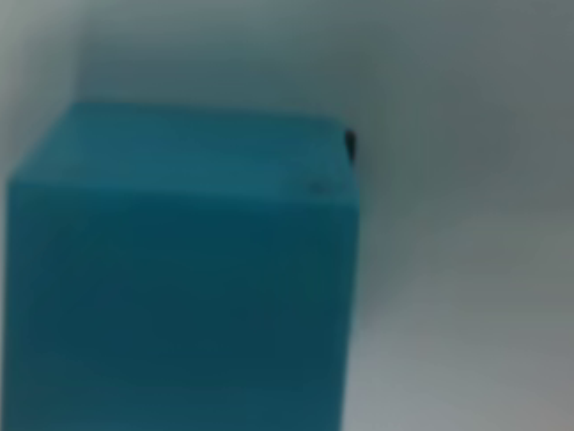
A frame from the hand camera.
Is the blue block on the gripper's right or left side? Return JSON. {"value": "left"}
